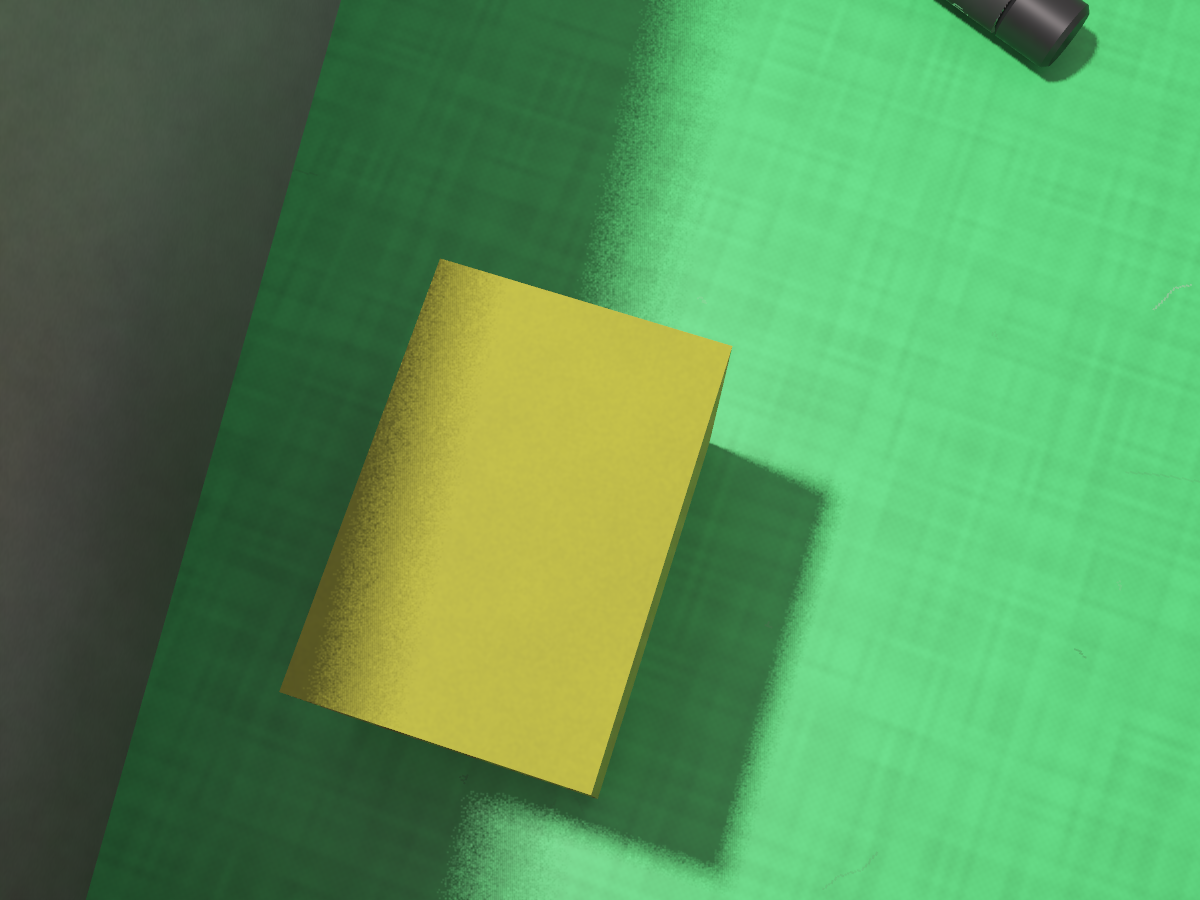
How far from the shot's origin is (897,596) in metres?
0.240

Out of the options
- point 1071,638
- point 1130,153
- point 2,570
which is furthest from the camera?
point 1130,153

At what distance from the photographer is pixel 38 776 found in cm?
20.2

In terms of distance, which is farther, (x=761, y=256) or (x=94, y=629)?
(x=761, y=256)

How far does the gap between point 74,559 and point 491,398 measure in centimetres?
6.2

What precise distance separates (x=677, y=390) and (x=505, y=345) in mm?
24

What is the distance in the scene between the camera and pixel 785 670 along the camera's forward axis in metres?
0.237

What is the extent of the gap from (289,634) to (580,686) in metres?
0.074

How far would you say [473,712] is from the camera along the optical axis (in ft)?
0.604

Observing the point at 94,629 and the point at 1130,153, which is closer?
the point at 94,629

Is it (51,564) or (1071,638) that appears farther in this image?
(1071,638)

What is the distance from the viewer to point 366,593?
0.188 metres

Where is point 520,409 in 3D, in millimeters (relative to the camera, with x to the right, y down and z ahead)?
(-11, -5, 194)

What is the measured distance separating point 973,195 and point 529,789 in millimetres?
129

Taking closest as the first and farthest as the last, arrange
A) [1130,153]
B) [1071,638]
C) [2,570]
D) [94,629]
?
[2,570], [94,629], [1071,638], [1130,153]

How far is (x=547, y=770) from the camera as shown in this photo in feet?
0.598

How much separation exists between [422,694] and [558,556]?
0.025 metres

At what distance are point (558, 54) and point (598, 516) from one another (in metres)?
0.111

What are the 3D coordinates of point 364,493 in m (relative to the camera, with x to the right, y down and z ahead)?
(-0.031, 0.006, 0.191)

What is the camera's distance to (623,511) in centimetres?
19.0

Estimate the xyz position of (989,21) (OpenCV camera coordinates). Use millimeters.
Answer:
(70, -76, 257)

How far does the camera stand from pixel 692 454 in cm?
19.2

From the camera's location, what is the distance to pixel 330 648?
0.186 metres
